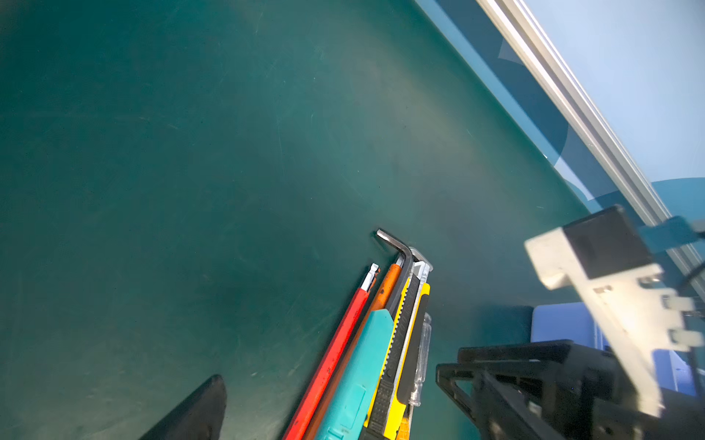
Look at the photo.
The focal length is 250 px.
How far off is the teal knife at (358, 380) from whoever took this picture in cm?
17.5
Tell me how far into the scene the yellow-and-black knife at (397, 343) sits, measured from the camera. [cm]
19.7
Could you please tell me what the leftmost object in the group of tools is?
It is a hex key with a red sleeve.
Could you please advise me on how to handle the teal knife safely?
Keep its blade retracted and hold it by the handle when picking it up.
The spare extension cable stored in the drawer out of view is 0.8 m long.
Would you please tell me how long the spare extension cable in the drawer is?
The spare extension cable is 0.8 m long.
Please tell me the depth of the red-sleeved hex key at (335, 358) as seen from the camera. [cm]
18.8
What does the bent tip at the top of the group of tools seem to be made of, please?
Shiny metal
